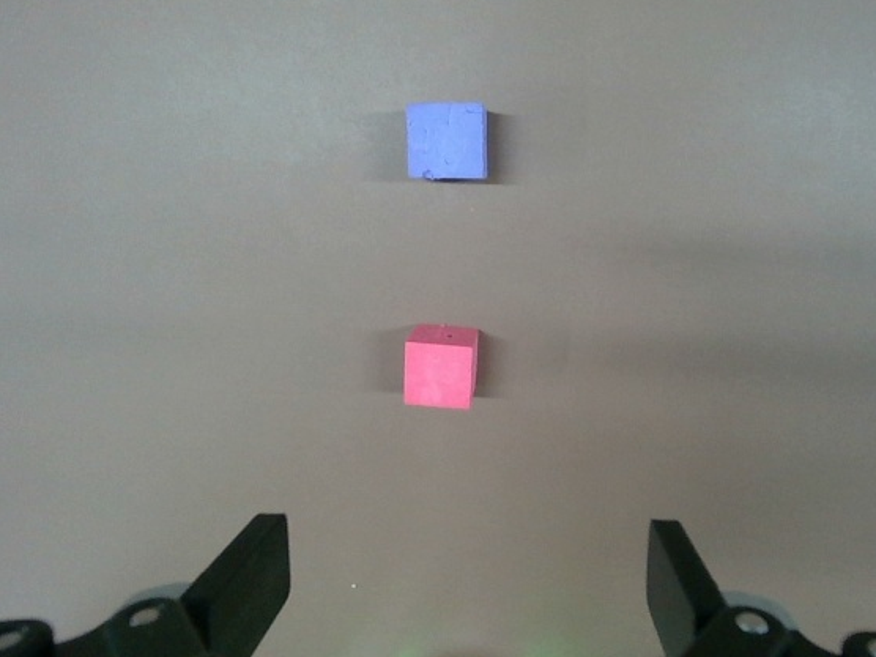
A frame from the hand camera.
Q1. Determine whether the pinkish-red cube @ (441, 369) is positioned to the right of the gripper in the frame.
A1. no

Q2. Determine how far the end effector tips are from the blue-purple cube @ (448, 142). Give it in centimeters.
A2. 39.1 centimetres

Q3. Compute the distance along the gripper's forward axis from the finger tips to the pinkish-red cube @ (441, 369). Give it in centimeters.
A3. 37.8 centimetres

